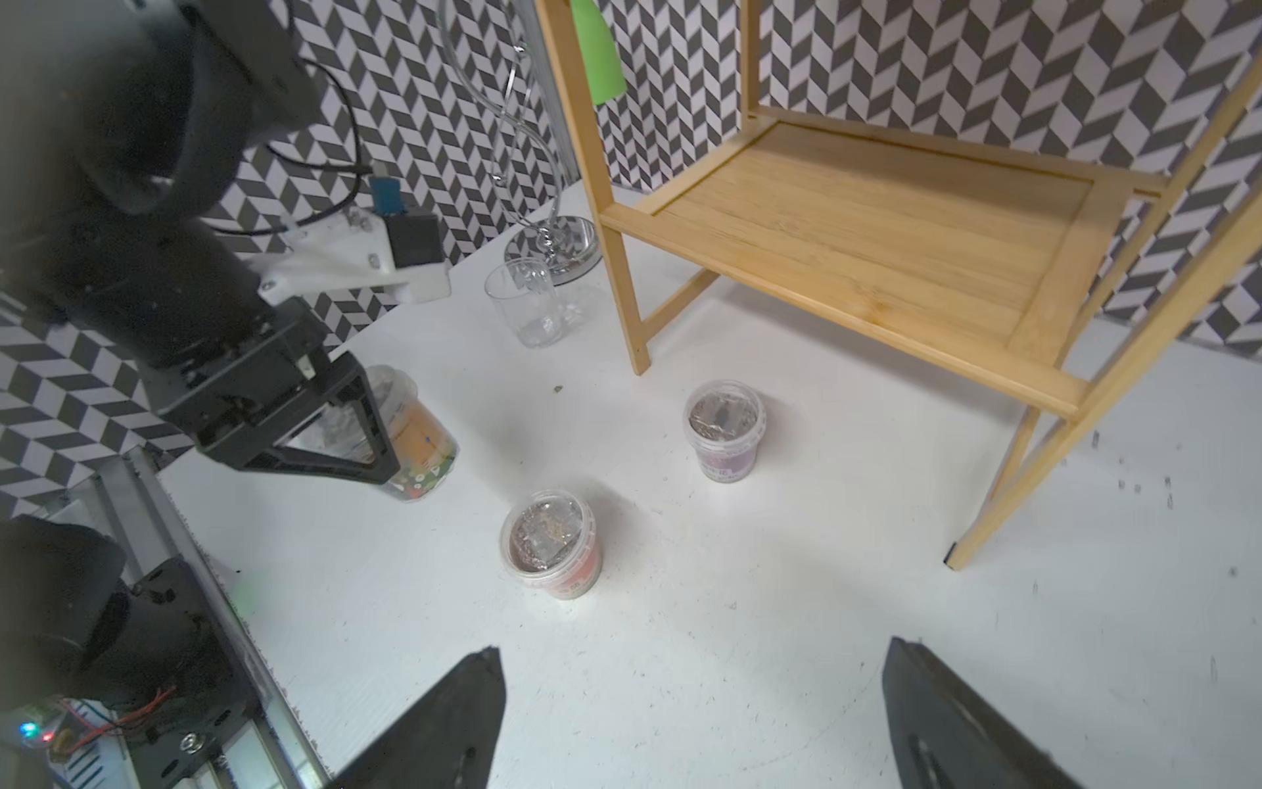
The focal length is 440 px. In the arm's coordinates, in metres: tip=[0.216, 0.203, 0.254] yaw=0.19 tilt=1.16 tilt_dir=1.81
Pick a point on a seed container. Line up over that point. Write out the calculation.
Seed container: pixel (418, 444)
Going straight down, the gripper lands at: (694, 755)
Error right in the picture ≈ -0.183 m
Error up in the picture ≈ 0.157 m
Picture right, in the arm's axes = (cos(yaw), sin(yaw)) = (cos(0.19), sin(0.19)) = (0.982, 0.189)
Picture up, in the arm's axes = (-sin(yaw), cos(yaw)) = (-0.189, 0.982)
Move = error right × picture right + error up × picture up = -0.183 × (0.982, 0.189) + 0.157 × (-0.189, 0.982) = (-0.209, 0.120) m
Target = tip + move = (0.216, 0.203) + (-0.209, 0.120) = (0.007, 0.323) m
Length of the move = √((-0.209)² + 0.120²) = 0.241 m
Already lined up (within 0.02 m)? 0.241 ≥ 0.02, so no
